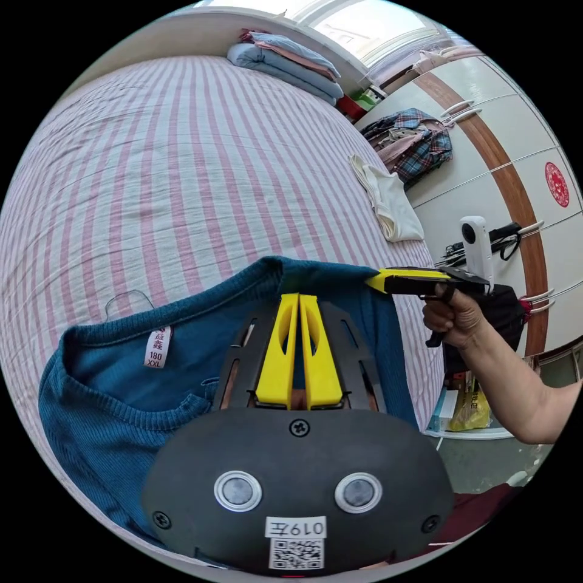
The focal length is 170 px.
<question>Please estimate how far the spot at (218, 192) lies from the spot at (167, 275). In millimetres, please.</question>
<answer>150 millimetres.</answer>
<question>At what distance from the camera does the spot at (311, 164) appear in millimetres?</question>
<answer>366 millimetres.</answer>
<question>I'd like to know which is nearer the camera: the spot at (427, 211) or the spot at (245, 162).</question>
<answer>The spot at (245, 162).</answer>
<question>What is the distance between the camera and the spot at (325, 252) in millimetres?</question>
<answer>323 millimetres.</answer>
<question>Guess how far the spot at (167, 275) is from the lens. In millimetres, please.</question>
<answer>173 millimetres.</answer>
